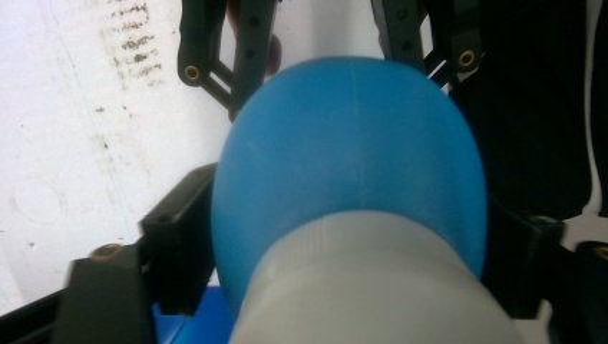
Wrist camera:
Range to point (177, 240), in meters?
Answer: 0.074
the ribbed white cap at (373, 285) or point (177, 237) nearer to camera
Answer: ribbed white cap at (373, 285)
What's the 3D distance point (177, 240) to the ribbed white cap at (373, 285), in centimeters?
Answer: 4.8
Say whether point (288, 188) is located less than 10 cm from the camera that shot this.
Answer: Yes
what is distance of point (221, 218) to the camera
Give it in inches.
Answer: 3.1
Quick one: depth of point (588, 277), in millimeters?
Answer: 64
